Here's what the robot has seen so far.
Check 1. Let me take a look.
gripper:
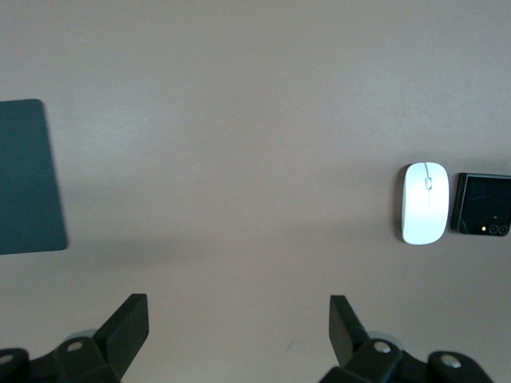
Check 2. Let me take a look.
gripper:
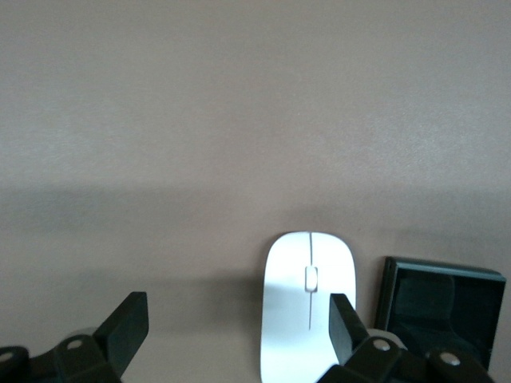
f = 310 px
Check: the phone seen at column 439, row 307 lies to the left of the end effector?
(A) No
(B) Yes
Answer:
A
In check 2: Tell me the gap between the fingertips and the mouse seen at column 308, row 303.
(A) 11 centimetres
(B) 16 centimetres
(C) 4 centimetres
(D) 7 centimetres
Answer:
C
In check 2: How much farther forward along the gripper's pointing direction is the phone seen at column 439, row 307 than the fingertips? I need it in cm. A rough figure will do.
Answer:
3 centimetres
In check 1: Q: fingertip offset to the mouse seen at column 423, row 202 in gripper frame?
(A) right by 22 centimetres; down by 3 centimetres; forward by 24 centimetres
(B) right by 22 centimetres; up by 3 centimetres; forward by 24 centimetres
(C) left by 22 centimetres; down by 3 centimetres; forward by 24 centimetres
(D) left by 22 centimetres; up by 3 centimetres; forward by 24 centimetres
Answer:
B
